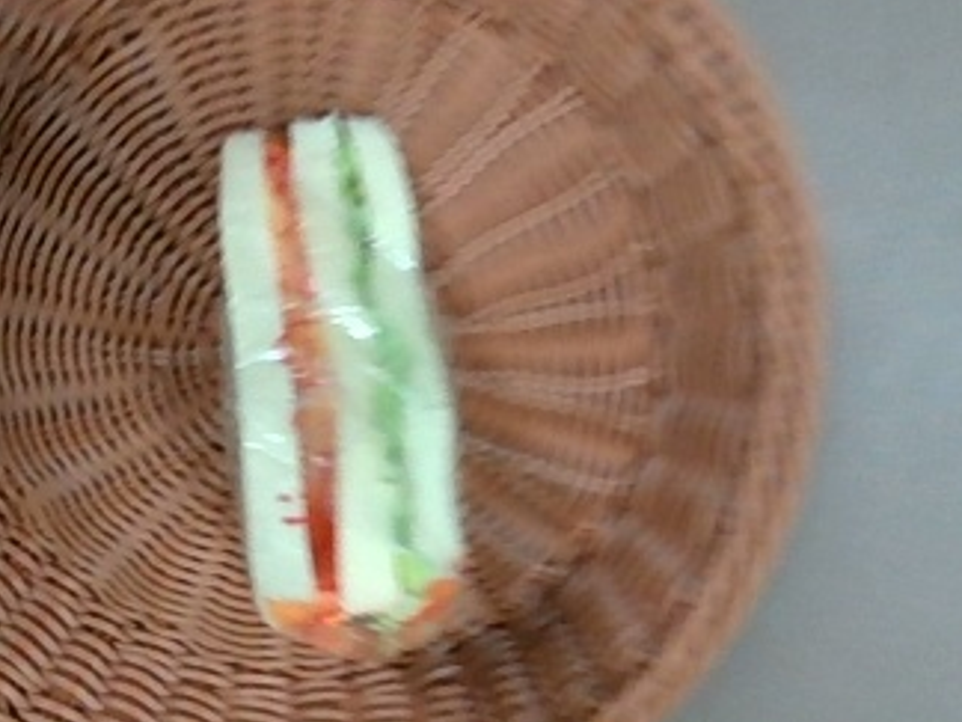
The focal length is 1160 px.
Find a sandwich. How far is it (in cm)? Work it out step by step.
Pixel: (339, 390)
Edge pixels: (233, 397), (445, 376)
Size in pixels = sqrt((445 - 233)^2 + (397 - 376)^2) = 213 px
Physical size ≈ 5.1 cm
Depth = focal length * physical size / size in pixels = 1160 * 5.1 / 213 = 27.8 cm
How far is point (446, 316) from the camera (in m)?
0.34
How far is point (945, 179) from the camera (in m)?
0.33
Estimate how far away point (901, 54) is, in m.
0.33
